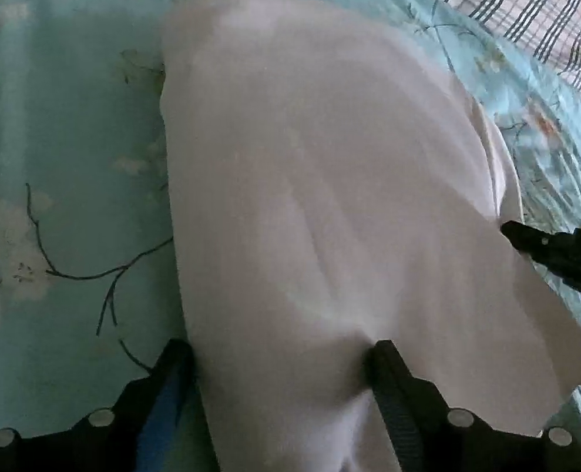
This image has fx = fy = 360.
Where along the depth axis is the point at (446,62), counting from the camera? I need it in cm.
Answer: 38.8
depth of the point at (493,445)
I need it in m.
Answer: 0.060
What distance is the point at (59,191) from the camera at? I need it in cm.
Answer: 14.5
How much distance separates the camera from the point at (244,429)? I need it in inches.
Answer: 3.7
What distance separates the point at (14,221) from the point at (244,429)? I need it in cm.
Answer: 13.3
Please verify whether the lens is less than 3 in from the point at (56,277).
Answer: No
